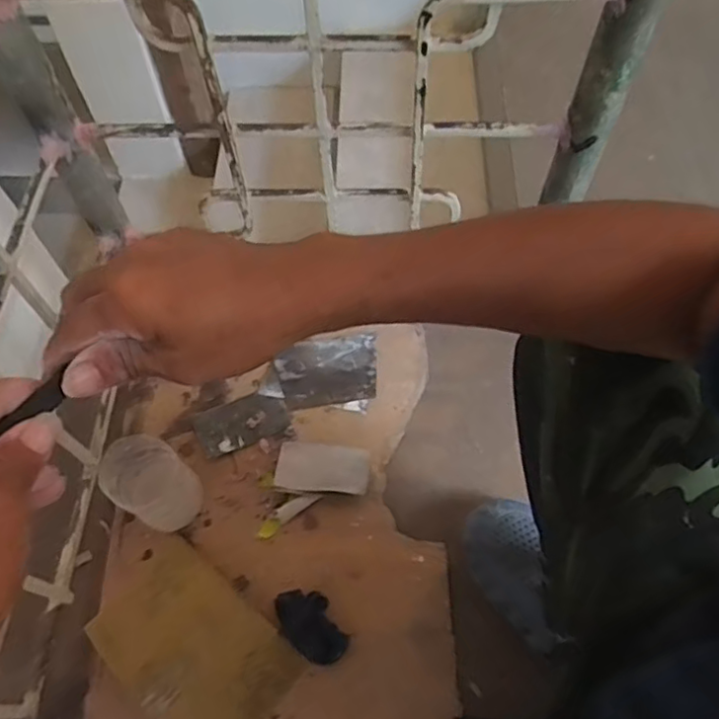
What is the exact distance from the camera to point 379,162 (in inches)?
46.92

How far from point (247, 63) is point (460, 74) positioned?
2.018ft

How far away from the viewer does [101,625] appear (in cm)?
69.8

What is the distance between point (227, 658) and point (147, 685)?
0.084 metres

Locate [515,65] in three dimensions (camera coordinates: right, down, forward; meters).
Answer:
(0.268, -0.506, 1.080)

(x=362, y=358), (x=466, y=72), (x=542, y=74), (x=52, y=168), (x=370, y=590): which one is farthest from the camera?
(x=466, y=72)

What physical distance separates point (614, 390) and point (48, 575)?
613mm

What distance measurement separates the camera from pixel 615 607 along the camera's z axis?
0.422 m

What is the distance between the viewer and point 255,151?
1347 millimetres

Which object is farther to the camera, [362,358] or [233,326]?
[362,358]

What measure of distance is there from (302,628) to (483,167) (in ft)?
3.132

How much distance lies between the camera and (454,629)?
71.2cm

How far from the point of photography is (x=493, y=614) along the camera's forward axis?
2.362 ft

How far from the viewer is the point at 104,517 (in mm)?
771

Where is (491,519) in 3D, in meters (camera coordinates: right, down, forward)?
(0.150, 0.182, 0.714)

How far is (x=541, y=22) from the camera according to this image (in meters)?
1.000

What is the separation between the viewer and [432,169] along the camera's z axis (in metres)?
1.300

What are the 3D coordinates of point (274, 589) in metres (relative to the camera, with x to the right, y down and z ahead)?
(-0.099, 0.267, 0.728)

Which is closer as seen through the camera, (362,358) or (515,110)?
(362,358)

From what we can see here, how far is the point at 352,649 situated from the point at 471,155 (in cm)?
96.0

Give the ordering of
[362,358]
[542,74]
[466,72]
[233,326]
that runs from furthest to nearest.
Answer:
[466,72]
[542,74]
[362,358]
[233,326]

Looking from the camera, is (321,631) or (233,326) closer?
(233,326)

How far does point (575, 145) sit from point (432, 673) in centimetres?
58.6
